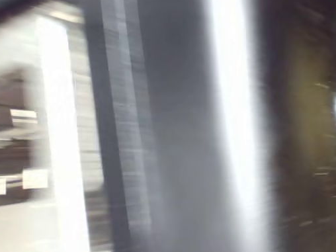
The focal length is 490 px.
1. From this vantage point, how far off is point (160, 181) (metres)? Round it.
It's roughly 0.17 metres from the lens.
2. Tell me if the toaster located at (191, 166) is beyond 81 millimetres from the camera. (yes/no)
Yes
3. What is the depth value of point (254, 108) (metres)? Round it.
Approximately 0.15 metres.
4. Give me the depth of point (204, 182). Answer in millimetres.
Maybe 160 millimetres.
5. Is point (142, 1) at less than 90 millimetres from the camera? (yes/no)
No
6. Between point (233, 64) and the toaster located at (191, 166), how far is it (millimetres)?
Somewhere around 37 millimetres.
